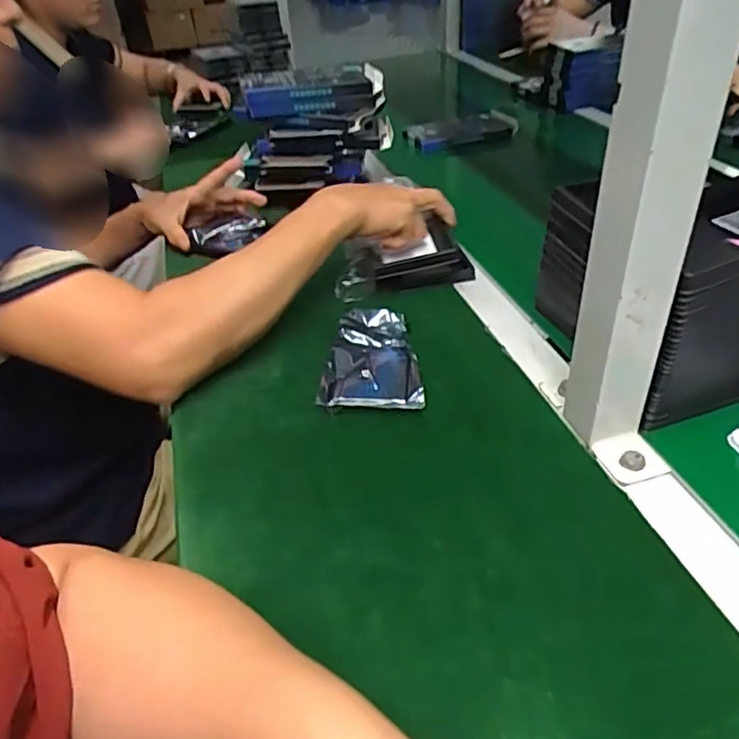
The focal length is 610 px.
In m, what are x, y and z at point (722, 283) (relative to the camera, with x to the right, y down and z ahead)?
(0.225, -0.055, 0.391)

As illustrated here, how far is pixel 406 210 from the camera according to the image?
1.991ft

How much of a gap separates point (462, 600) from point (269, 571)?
120mm

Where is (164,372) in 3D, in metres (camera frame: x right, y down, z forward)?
(-0.163, 0.002, 0.488)

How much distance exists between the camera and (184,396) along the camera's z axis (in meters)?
0.516

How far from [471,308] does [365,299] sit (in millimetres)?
109

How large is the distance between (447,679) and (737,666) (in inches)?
6.06

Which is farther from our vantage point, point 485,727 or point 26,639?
point 485,727

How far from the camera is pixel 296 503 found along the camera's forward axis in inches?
16.80

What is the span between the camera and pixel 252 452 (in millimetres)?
473

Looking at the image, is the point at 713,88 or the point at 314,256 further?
the point at 314,256

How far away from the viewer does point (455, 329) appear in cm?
59.7

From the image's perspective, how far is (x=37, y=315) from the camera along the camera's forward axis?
0.457m

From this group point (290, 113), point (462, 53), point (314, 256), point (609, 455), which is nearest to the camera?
point (609, 455)

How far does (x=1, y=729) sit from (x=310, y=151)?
728mm

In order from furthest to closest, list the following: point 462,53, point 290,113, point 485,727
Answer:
point 462,53 > point 290,113 > point 485,727

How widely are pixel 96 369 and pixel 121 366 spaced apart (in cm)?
2.1

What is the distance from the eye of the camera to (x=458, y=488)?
1.403 feet

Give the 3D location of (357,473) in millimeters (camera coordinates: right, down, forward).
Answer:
(-9, 76, 448)

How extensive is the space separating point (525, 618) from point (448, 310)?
34.3 cm

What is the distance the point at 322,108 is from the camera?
2.700 ft

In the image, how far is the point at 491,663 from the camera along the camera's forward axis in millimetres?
330

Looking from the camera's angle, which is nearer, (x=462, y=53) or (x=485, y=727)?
(x=485, y=727)
